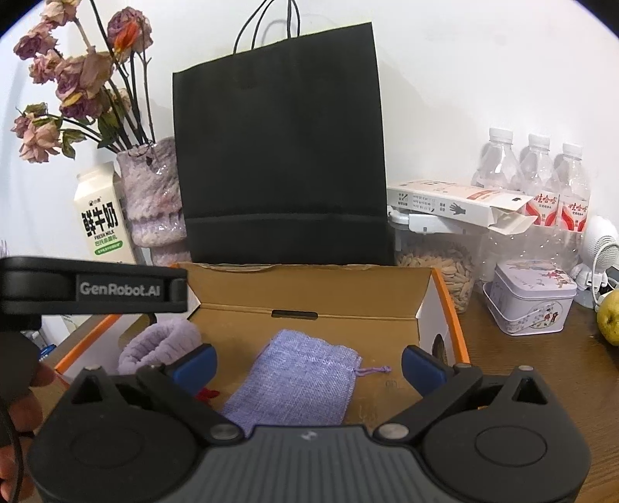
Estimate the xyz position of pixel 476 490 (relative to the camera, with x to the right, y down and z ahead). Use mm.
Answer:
(29, 37, 34)

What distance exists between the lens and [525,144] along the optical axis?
0.285m

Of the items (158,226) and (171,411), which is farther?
(158,226)

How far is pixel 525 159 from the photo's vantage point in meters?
0.285

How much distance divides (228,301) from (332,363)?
0.183 meters

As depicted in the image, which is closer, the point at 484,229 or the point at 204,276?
the point at 484,229

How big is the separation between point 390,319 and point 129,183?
1.280 feet

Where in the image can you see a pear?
(609, 317)

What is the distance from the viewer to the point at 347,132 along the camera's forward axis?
0.247 m

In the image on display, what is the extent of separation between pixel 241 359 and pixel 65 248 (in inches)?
31.39

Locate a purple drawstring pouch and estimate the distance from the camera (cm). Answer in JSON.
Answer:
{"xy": [302, 375], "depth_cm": 24.3}

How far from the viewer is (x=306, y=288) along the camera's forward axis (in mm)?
335

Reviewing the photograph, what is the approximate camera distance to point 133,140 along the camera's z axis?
31.6 cm

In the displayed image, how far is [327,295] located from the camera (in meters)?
0.333

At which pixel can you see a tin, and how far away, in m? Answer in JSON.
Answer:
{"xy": [530, 298], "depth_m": 0.247}

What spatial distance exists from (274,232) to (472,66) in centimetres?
35.2

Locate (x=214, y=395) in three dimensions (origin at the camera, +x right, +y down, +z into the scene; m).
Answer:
(-0.092, 0.111, 0.249)

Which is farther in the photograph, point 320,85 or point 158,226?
point 158,226

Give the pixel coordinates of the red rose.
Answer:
(207,395)

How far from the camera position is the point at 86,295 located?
0.082 meters

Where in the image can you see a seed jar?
(441, 267)

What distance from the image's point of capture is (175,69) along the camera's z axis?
35.0 centimetres
